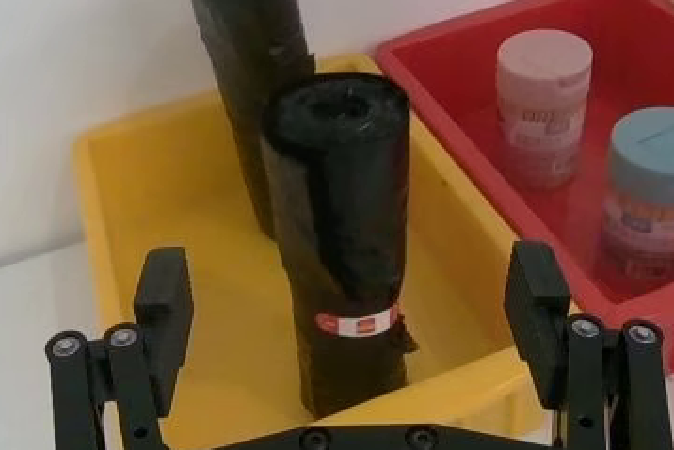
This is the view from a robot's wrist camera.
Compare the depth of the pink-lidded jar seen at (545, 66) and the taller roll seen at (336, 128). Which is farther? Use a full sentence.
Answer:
Comparing the pink-lidded jar seen at (545, 66) with the taller roll seen at (336, 128), the object at greater depth is the pink-lidded jar.
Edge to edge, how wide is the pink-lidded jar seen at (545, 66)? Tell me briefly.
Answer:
The pink-lidded jar seen at (545, 66) measures 0.045m across.
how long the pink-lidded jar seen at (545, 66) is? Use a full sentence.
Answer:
End to end, the pink-lidded jar seen at (545, 66) spans about 0.088m.
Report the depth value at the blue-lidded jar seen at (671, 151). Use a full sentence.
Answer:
From where the picture was taken, the blue-lidded jar seen at (671, 151) is about 0.323m away.
